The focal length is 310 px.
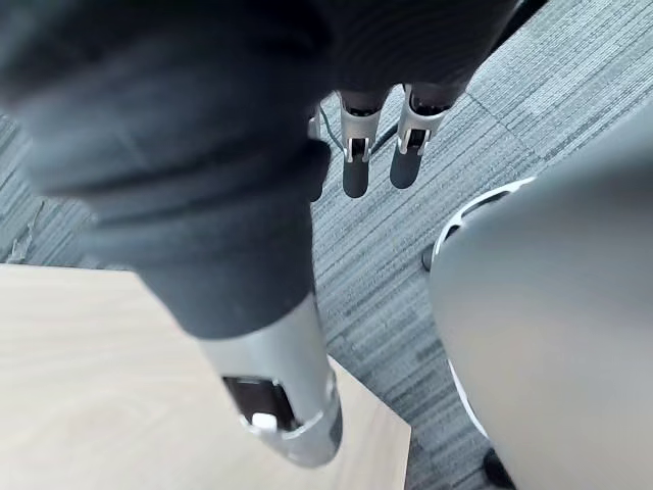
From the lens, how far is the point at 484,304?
4.11 inches

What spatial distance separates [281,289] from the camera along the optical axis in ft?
0.201

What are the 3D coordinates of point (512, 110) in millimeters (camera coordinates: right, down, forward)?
(347, -259, 545)

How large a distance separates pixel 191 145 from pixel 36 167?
2.7cm

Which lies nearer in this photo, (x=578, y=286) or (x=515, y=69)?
(x=578, y=286)

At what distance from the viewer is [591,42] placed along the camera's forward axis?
51.2 centimetres

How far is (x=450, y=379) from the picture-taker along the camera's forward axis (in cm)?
55.3

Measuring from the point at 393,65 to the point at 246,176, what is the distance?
0.153 feet

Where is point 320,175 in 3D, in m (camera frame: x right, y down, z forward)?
(0.001, -0.016, 0.061)

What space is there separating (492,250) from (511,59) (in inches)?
25.19

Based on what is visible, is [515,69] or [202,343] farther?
[515,69]

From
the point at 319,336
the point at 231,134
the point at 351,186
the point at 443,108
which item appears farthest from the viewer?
the point at 351,186

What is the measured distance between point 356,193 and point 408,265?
41.2cm

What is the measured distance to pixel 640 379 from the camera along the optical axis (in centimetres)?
7.7

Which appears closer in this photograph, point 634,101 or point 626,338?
point 626,338

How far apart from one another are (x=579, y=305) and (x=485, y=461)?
0.599 m

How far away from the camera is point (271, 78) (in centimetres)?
4.5

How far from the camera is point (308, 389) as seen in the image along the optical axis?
0.072 meters

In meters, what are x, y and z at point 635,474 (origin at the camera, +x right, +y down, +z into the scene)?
(0.086, 0.058, 0.079)

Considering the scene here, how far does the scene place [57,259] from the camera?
2.975 ft

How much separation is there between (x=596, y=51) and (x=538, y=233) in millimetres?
675

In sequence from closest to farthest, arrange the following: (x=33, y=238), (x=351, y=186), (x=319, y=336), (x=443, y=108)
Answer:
1. (x=319, y=336)
2. (x=443, y=108)
3. (x=351, y=186)
4. (x=33, y=238)

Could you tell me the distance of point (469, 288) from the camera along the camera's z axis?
0.108m
